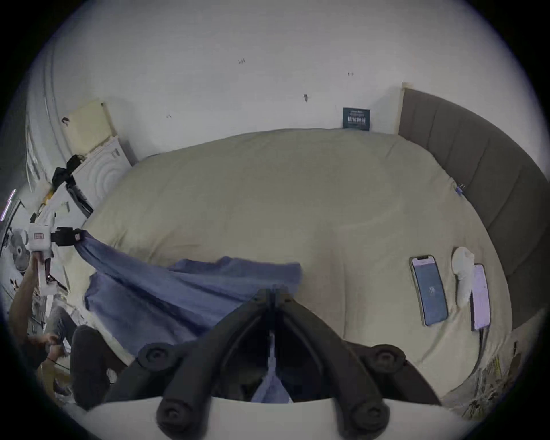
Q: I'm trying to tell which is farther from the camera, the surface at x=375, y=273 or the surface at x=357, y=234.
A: surface at x=357, y=234
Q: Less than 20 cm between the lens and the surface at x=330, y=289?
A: nope
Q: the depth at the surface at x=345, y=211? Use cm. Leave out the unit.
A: 35.4
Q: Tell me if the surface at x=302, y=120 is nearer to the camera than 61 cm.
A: nope
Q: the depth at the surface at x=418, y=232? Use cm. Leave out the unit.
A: 27.5
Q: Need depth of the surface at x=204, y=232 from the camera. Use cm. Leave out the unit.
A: 36.8
